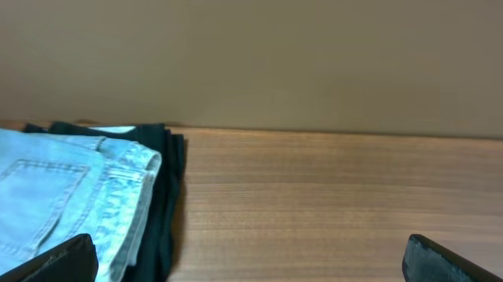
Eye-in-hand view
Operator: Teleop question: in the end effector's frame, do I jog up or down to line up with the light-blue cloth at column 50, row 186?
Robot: down
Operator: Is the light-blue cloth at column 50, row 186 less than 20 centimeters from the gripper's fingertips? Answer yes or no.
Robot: no
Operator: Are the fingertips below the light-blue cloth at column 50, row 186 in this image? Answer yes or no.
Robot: yes
